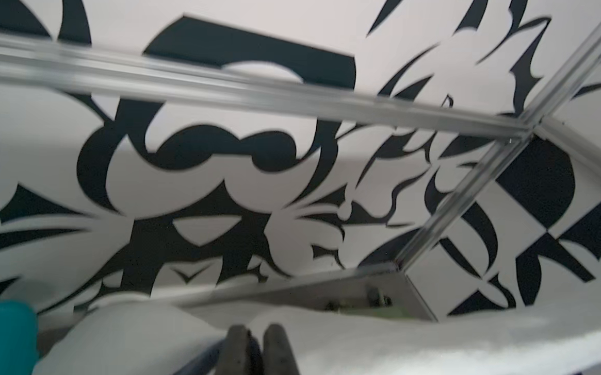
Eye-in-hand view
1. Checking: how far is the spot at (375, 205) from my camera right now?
Close to 75.9 centimetres.
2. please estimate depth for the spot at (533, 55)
I'd say 63.7 centimetres.
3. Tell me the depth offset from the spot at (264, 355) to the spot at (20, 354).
It's 31.8 centimetres deeper.
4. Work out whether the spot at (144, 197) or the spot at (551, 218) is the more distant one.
The farther one is the spot at (551, 218).
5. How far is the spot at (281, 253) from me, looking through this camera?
Around 71.7 centimetres.
